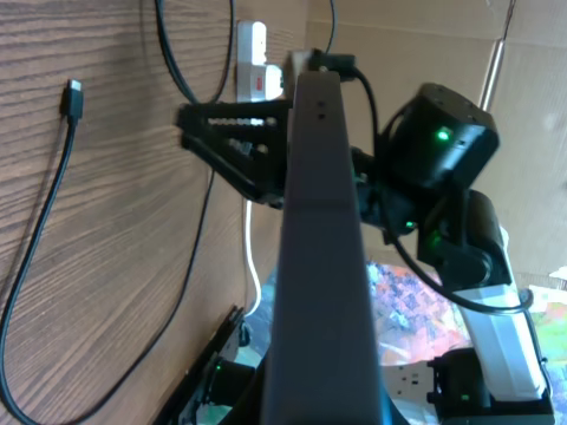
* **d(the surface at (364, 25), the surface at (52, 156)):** 31 inches
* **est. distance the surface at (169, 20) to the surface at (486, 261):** 15 inches
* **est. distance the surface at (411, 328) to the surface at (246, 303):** 23 inches
